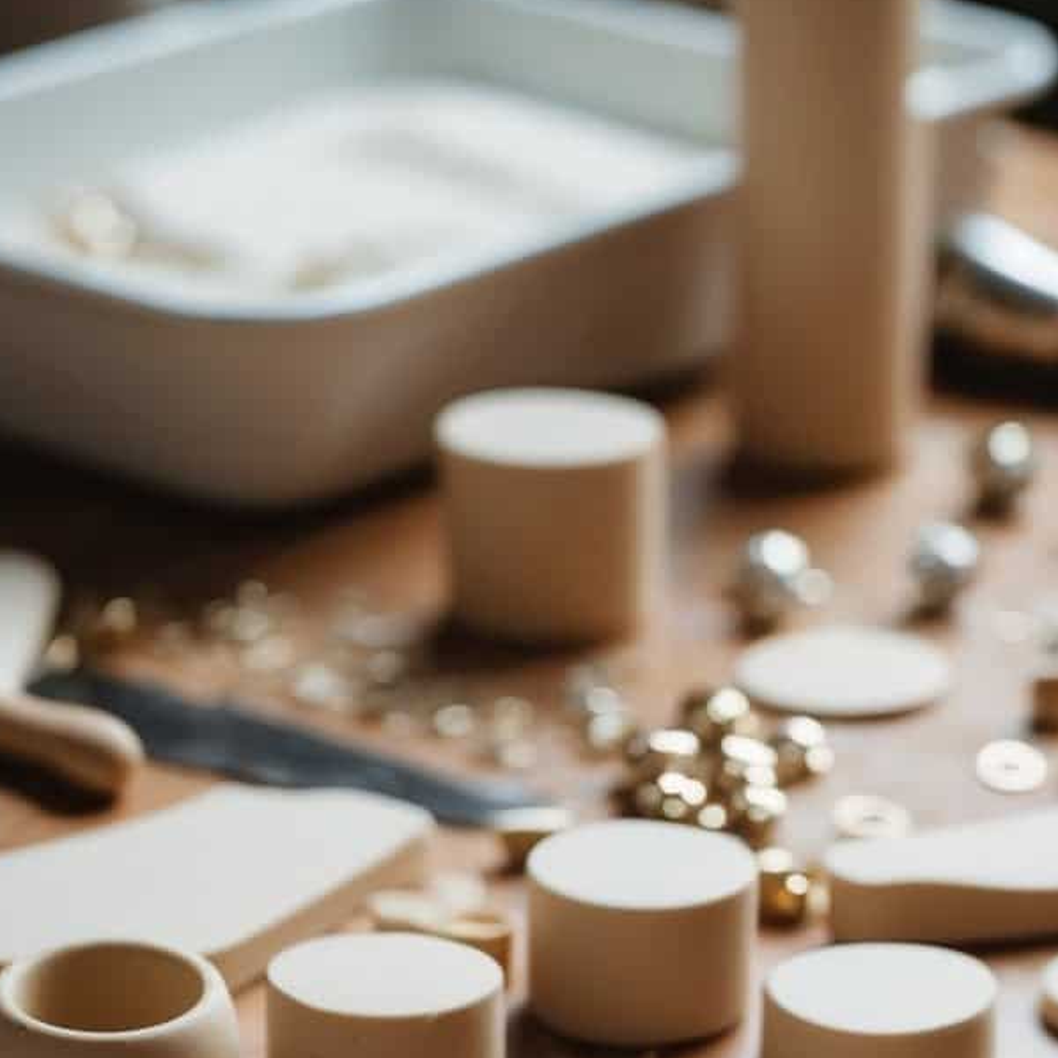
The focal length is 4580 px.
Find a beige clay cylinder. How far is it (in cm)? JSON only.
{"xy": [553, 511], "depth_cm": 93.7}
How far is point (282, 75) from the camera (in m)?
1.145
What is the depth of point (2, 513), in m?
1.013
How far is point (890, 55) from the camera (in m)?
0.987
